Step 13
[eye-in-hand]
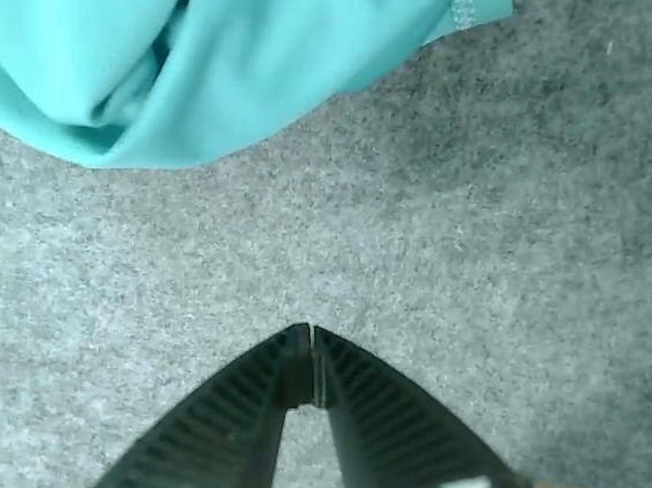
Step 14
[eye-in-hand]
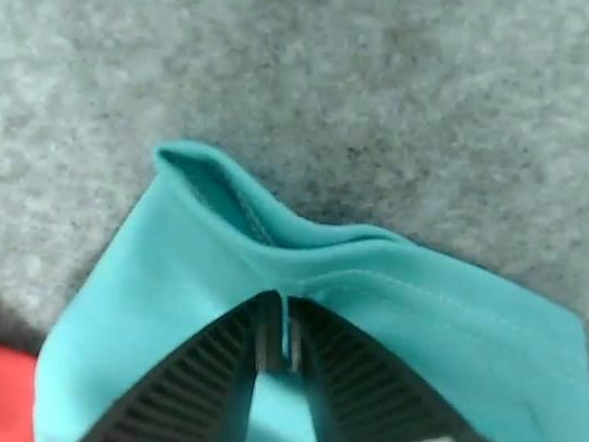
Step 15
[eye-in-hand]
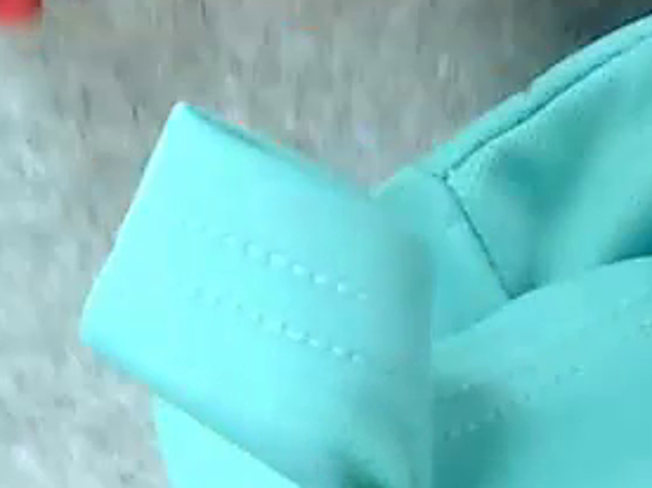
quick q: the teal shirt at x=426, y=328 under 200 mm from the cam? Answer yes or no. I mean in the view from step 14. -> yes
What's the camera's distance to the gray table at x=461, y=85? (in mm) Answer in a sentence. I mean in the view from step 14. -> By my estimate, the gray table at x=461, y=85 is 108 mm from the camera.
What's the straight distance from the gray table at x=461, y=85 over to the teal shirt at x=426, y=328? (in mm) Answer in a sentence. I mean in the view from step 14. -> The 3D distance between the gray table at x=461, y=85 and the teal shirt at x=426, y=328 comes to 58 mm.
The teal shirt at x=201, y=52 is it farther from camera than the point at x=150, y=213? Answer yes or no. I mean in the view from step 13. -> no
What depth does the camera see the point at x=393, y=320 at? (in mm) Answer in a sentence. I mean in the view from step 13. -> The distance between the lens and the point at x=393, y=320 is 199 mm.
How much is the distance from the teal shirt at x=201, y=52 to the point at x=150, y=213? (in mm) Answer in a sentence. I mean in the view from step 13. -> The teal shirt at x=201, y=52 and the point at x=150, y=213 sit about 77 mm from each other.
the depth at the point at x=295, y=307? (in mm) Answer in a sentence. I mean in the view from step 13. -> The depth of the point at x=295, y=307 is 201 mm.
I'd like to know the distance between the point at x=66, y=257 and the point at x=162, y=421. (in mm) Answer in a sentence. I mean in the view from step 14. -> In the real scene, the point at x=66, y=257 and the point at x=162, y=421 are separated by 62 mm, point to point.
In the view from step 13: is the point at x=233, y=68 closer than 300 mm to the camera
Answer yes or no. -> yes
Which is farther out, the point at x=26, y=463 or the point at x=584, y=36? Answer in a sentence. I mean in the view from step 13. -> From the camera's viewpoint, the farther of the point at x=26, y=463 and the point at x=584, y=36 is the point at x=26, y=463.
